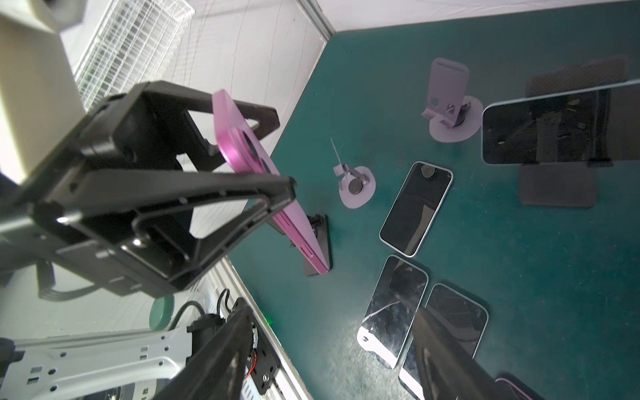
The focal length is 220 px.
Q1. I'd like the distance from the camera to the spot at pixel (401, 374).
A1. I'd estimate 322mm.

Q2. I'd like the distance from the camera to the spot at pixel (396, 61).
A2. I'd estimate 518mm.

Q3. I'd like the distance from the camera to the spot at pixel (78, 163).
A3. I'd estimate 102mm.

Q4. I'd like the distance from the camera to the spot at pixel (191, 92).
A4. I'd estimate 148mm.

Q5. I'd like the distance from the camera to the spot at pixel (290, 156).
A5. I'd estimate 637mm.

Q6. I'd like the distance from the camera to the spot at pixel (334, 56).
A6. I'd estimate 664mm.

